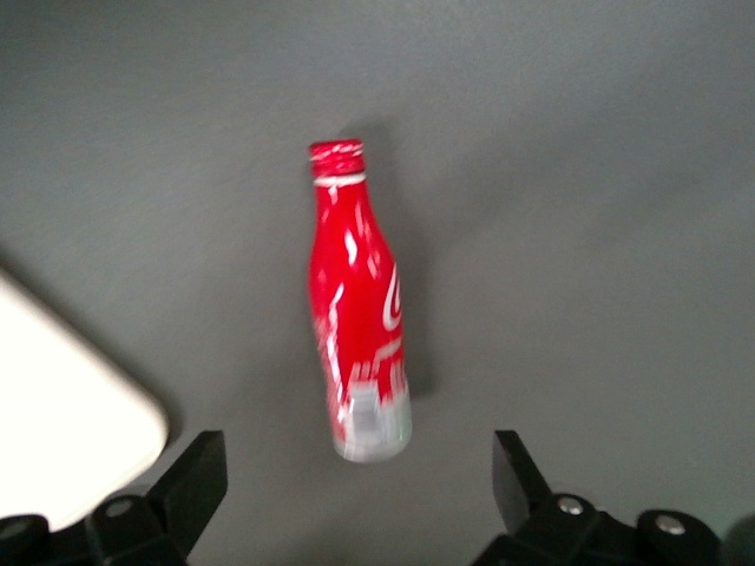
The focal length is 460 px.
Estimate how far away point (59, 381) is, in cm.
28.5
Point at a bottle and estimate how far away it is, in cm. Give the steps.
Pixel: (358, 353)
Edges: (311, 305), (400, 296)
Span in the image = sqrt((400 - 311)^2 + (305 - 296)^2) = 89 px
True span: about 4.9 cm
Distance from the camera = focal length * true span / span in the image = 460 * 4.9 / 89 = 25.3 cm
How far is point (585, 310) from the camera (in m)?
0.30
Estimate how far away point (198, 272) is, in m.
0.28
